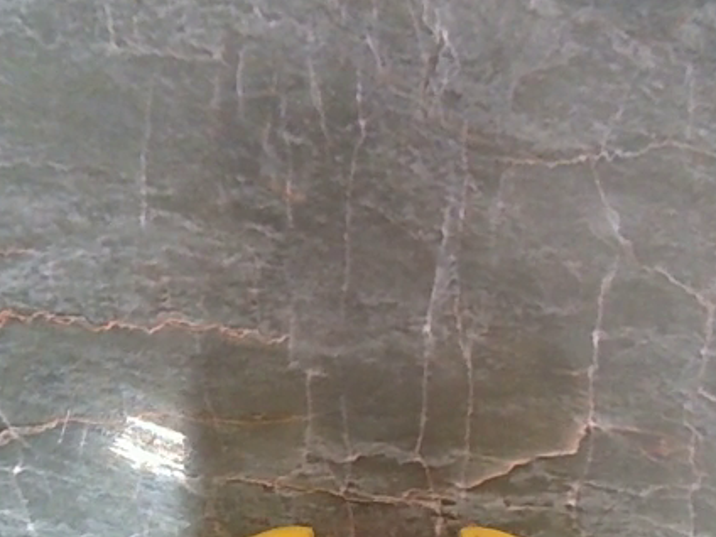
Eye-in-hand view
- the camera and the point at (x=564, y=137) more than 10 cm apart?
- No.
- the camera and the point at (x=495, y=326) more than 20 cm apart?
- No.
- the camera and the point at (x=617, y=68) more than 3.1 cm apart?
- Yes.
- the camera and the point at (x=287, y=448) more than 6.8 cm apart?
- Yes.
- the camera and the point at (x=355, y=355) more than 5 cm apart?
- Yes.
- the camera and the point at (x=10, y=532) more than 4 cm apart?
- Yes.
